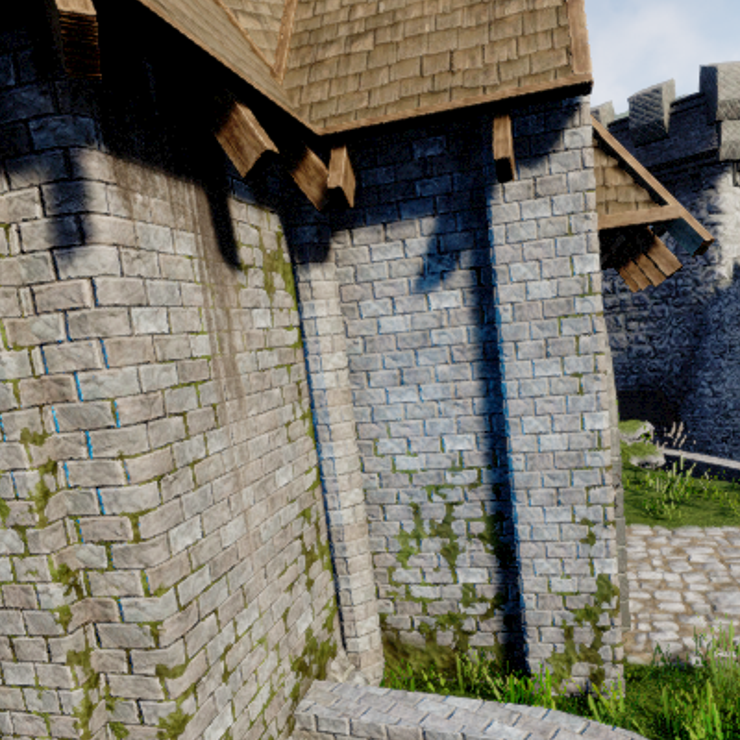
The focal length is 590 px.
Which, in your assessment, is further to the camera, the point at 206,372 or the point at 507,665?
the point at 507,665

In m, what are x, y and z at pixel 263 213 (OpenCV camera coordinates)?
(-0.99, -1.46, 5.86)

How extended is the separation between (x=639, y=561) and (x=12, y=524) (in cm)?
854

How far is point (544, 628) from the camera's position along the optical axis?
5.89 meters

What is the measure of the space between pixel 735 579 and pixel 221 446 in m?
7.55

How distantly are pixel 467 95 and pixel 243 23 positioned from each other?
107 inches

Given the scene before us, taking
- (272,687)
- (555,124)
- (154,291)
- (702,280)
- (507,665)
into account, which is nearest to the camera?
(154,291)

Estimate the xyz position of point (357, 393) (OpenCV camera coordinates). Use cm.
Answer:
(-11, 28, 650)

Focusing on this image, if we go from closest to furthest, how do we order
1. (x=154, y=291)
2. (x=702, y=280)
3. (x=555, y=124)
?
(x=154, y=291), (x=555, y=124), (x=702, y=280)

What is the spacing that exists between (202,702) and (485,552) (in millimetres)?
3246

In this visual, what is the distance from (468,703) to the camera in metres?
5.10

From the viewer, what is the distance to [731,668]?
18.6 feet

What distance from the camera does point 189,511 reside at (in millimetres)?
4254

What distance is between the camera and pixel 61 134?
12.2ft

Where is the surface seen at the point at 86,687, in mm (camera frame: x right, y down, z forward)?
(-1888, 2134, 3937)

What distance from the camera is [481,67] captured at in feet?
18.3

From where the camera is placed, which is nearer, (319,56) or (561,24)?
(561,24)

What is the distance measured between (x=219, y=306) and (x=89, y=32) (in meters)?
2.26

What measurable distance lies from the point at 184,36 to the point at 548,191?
328cm

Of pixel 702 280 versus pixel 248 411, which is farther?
pixel 702 280

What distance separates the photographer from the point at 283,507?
5608 millimetres

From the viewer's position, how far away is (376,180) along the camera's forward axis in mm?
6235

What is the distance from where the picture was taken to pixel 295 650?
551 centimetres
